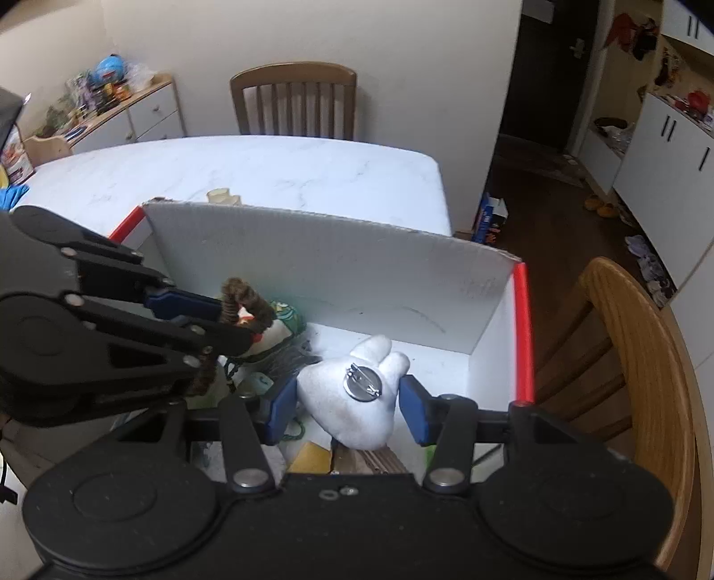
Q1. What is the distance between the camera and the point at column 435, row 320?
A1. The camera is separated from the point at column 435, row 320 by 238 millimeters.

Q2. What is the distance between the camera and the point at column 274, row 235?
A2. The camera is separated from the point at column 274, row 235 by 217 millimeters.

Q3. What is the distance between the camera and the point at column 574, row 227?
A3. The camera is separated from the point at column 574, row 227 by 1640 millimeters.

